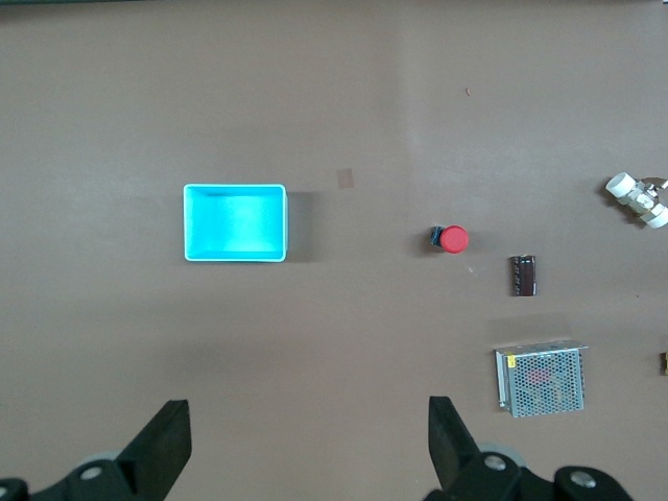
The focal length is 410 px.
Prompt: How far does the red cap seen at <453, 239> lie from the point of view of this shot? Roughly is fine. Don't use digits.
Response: fifty-five centimetres

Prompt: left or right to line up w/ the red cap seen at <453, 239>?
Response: right

